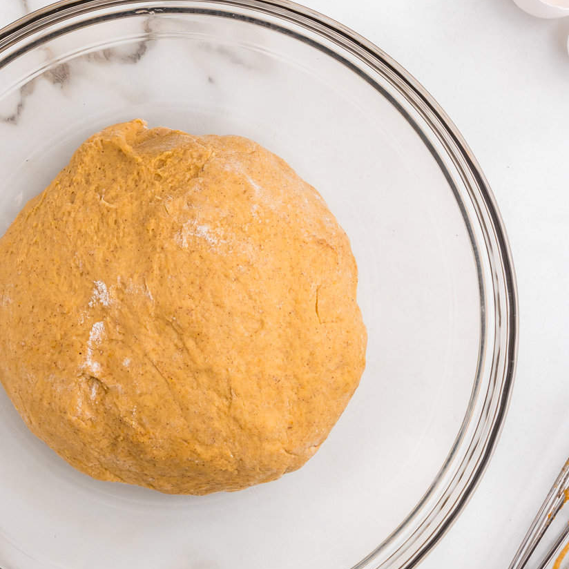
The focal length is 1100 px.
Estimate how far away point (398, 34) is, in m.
0.47
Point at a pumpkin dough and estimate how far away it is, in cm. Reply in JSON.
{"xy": [175, 312], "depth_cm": 39.1}
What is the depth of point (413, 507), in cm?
44.7
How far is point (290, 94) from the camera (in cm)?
45.6
